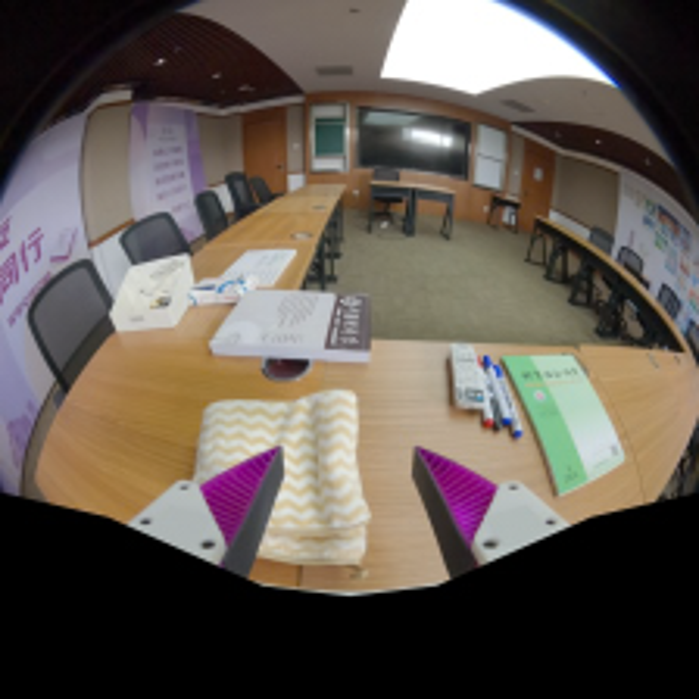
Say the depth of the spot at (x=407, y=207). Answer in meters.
3.444
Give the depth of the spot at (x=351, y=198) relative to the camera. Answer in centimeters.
488.8
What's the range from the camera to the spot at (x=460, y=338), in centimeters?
177.4
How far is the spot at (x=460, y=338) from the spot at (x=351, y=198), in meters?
4.344
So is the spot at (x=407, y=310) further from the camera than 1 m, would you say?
yes
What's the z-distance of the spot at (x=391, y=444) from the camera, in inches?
13.0
